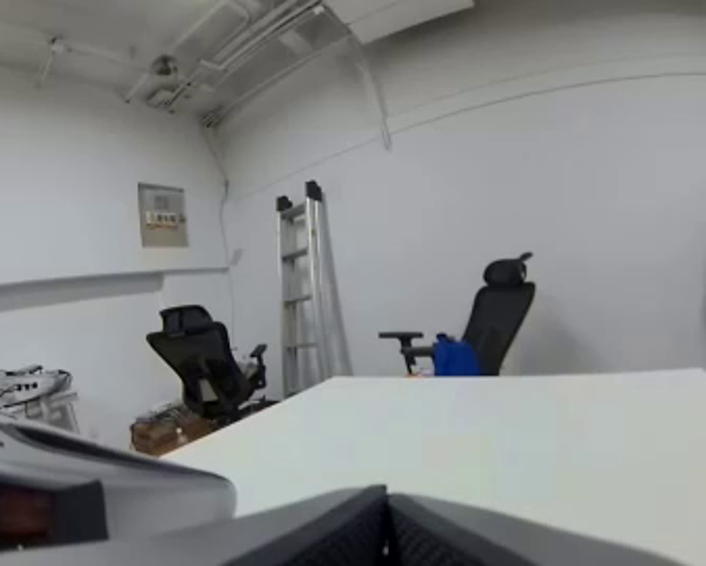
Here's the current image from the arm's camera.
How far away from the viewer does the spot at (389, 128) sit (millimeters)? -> 2317 millimeters.
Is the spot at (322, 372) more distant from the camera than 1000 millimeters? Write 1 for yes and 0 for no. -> 1
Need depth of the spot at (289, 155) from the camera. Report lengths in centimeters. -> 277.8 centimeters.
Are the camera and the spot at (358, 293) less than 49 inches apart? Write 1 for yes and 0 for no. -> 0
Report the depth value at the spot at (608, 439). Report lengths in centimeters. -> 26.6 centimeters.
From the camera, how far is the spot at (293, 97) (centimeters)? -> 274.2 centimeters.
